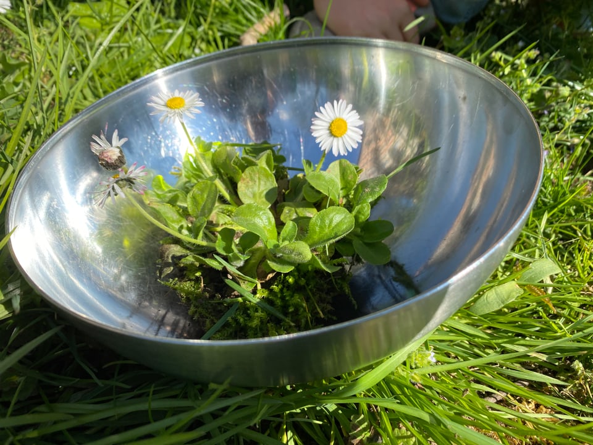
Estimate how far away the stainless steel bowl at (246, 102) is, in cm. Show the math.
Endpoints: (13, 260), (542, 165)
Physical span: about 22.7 cm
Span in the image = sqrt((542 - 13)^2 + (260 - 165)^2) = 537 px
Focal length: about 460 px
Distance = focal length * physical span / span in the image = 460 * 22.7 / 537 = 19.4 cm
